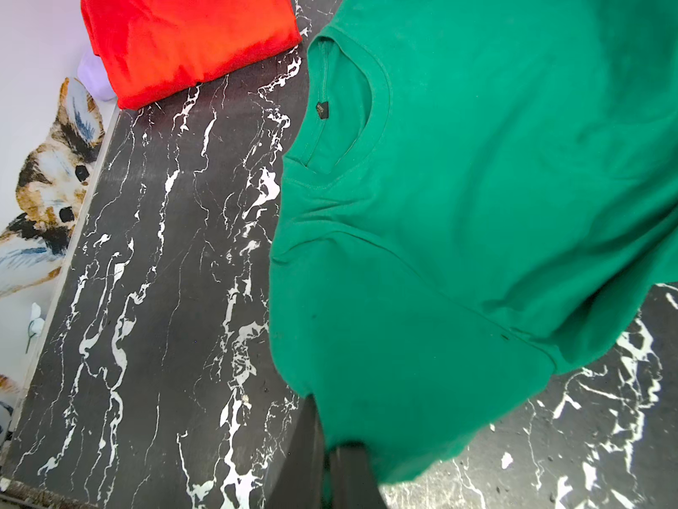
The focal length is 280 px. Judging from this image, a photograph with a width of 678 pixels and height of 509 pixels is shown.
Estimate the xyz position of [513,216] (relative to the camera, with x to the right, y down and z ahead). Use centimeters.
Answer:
(13.2, -2.7, 22.0)

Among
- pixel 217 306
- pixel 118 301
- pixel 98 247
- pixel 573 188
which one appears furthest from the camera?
pixel 98 247

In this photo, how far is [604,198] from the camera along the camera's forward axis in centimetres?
21.4

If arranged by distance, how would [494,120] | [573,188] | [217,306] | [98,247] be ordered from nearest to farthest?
1. [573,188]
2. [494,120]
3. [217,306]
4. [98,247]

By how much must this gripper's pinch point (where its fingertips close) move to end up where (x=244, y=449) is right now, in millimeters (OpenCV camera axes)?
(-76, 104, 142)

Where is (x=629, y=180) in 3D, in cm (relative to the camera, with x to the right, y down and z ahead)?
(21.2, -5.1, 21.5)

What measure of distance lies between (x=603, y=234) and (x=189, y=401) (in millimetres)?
355

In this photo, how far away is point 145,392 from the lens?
0.868 ft

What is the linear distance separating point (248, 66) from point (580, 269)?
392mm

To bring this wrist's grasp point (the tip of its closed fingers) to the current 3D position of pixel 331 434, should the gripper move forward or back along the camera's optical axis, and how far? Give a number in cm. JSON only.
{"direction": "back", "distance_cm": 2.1}

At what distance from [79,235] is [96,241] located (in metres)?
0.056

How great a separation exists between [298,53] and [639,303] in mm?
388

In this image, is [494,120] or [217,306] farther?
[217,306]

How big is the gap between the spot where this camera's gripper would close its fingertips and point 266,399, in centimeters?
17.4

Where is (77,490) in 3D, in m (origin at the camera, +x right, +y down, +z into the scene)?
(-0.237, 0.201, 0.252)

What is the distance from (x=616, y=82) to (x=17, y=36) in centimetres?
62.5

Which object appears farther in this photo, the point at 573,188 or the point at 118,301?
the point at 118,301

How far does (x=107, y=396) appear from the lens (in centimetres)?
27.0

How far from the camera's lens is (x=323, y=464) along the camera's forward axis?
0.233 feet

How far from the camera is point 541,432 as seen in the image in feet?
0.683

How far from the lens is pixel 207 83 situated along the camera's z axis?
1.162 feet

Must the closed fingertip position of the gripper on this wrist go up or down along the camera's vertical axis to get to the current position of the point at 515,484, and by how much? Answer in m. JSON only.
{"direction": "down", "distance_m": 0.100}

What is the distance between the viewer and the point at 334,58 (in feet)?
0.921

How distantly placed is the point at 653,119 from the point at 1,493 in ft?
2.100

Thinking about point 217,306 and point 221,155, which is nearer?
point 217,306

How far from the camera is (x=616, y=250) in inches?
8.01

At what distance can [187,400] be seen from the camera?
0.256 m
